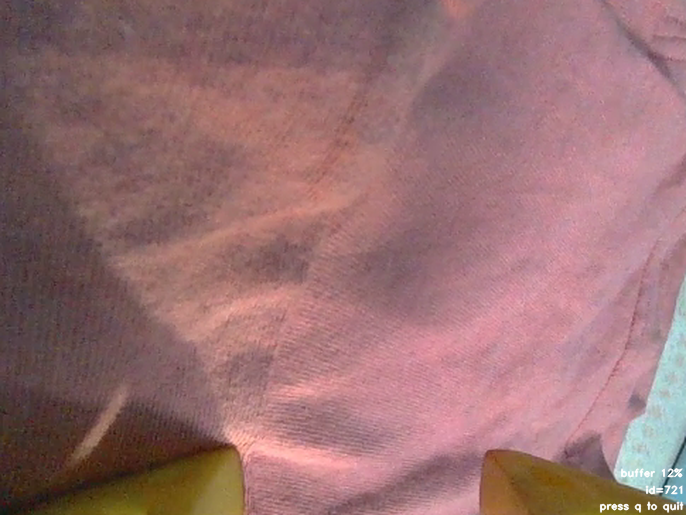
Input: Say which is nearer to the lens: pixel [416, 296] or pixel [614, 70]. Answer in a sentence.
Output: It looks like pixel [416, 296] is nearer.
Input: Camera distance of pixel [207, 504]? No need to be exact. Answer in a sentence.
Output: It's roughly 0.07 meters from the lens.
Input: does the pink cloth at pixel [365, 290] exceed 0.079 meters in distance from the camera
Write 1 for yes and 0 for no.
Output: 1
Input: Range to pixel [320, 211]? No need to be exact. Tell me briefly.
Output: Looks like 0.09 meters.
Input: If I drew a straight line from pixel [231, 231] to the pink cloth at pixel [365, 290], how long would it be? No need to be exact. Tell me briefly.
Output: About 0.03 meters.
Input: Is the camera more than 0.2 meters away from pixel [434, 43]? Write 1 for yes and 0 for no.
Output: 0
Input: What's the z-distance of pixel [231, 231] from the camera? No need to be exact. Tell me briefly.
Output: Around 0.08 meters.
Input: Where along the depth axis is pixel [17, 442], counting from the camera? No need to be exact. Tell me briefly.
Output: About 0.07 meters from the camera.
